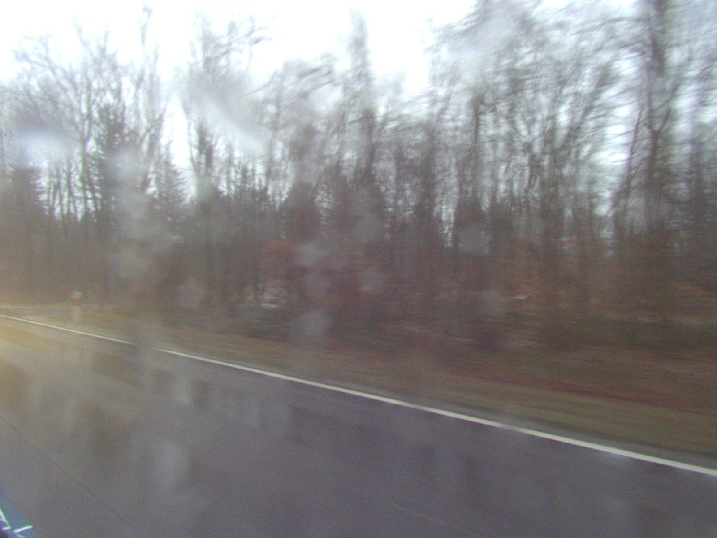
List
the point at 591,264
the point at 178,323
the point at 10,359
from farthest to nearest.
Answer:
the point at 178,323
the point at 591,264
the point at 10,359

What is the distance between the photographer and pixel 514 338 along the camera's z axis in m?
16.0

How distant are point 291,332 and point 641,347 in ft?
35.5

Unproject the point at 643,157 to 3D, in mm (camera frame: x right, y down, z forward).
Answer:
(8658, -3291, 13950)

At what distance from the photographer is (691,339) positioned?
1571 cm

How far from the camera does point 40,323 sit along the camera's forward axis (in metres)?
16.1

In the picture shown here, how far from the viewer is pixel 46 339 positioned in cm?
1112

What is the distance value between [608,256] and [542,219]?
7.94ft

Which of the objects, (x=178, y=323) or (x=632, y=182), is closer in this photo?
(x=632, y=182)

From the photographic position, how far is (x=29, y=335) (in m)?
12.1

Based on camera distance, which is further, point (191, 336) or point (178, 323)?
point (178, 323)

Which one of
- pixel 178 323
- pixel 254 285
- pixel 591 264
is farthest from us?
pixel 254 285

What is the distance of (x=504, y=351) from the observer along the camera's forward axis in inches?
546

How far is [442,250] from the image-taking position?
13689mm

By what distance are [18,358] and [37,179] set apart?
46.3 meters

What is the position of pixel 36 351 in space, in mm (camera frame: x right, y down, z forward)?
(-6805, 1695, 9191)

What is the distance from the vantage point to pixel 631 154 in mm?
14236

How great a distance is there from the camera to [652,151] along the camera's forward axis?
14.1 meters

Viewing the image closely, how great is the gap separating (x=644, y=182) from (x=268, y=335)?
1256cm

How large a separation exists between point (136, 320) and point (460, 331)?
1464cm

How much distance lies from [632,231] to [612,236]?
1.88 feet

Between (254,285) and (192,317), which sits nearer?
(192,317)

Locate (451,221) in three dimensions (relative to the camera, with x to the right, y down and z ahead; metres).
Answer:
(2.97, -1.47, 14.43)
